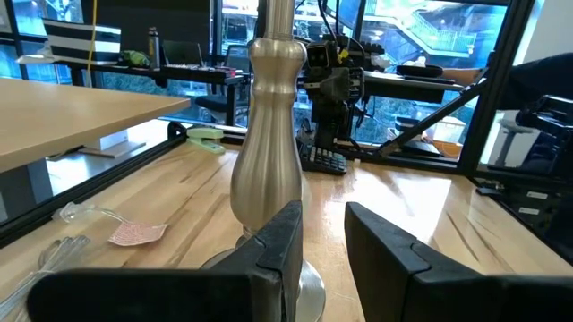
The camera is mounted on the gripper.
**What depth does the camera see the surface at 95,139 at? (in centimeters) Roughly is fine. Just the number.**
58

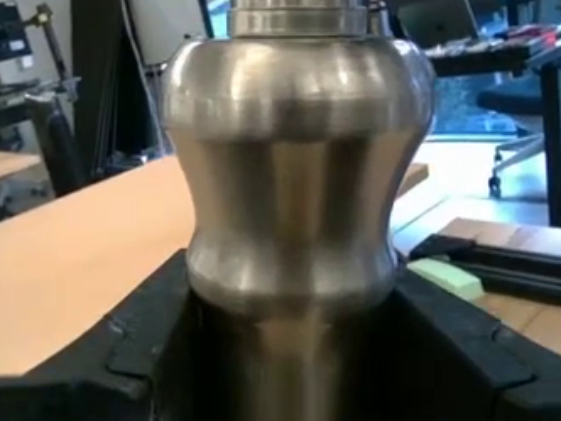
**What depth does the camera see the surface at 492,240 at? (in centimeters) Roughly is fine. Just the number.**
77

